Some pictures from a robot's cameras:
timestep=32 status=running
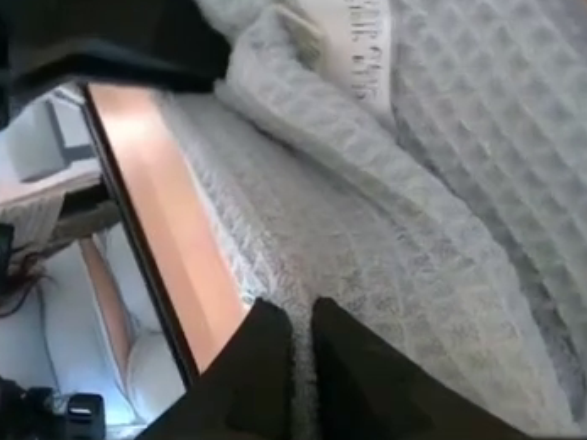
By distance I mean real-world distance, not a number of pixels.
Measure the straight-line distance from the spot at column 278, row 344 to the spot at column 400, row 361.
0.017m

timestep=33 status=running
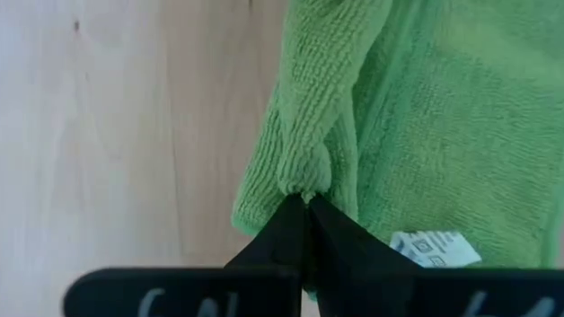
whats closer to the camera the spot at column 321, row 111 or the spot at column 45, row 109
the spot at column 321, row 111

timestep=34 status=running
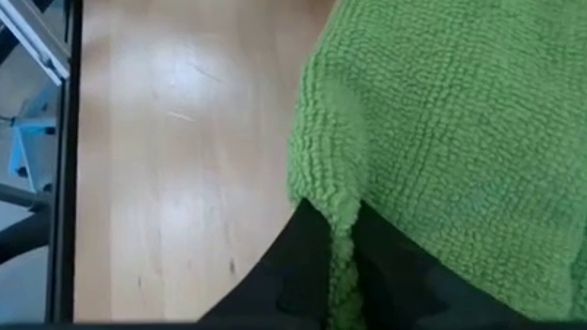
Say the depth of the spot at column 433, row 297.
0.062m

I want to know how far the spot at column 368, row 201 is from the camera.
0.108m

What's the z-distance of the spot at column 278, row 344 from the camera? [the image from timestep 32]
0.079m

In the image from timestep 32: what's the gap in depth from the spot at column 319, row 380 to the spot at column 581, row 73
0.022m

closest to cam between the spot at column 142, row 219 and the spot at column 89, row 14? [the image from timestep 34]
the spot at column 142, row 219

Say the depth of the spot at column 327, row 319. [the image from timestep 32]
0.091m

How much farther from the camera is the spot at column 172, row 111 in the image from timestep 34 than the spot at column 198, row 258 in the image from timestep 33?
0.134m

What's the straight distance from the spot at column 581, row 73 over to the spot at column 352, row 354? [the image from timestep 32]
0.075m

